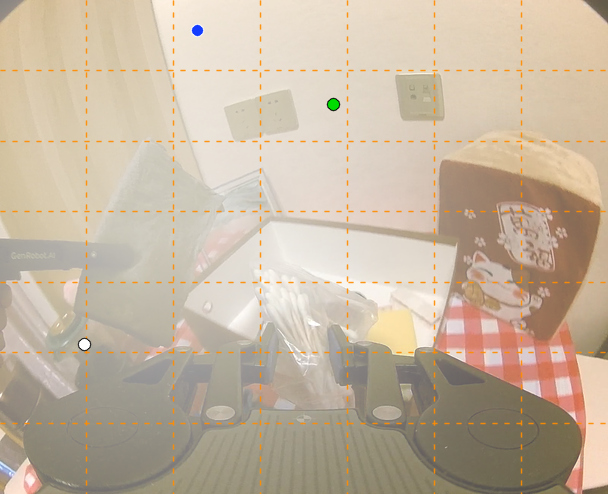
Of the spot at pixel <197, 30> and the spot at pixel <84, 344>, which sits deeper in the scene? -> the spot at pixel <197, 30>
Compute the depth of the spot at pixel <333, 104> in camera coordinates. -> roughly 50.3cm
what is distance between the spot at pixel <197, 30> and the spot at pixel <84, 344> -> roughly 68.8cm
